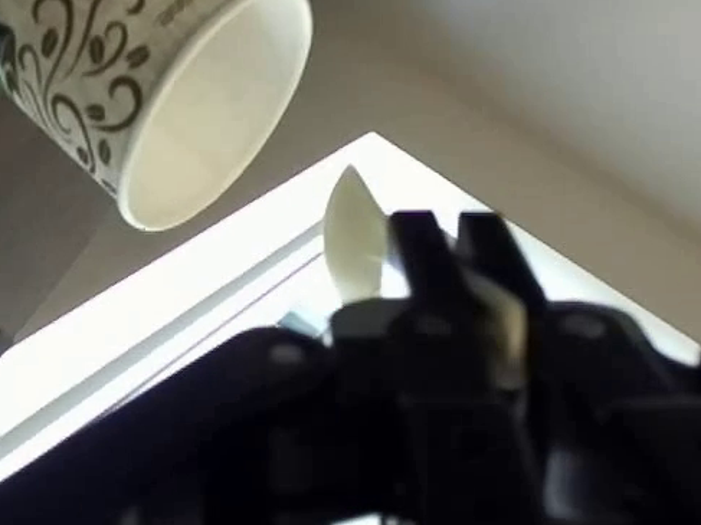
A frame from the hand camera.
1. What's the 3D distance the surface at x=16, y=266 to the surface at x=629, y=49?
1.25 m
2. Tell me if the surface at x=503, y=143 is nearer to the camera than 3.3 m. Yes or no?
yes
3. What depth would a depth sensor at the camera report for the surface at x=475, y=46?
1.69 m
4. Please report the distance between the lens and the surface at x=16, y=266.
0.51 m
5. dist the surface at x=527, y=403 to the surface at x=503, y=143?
1.57 m
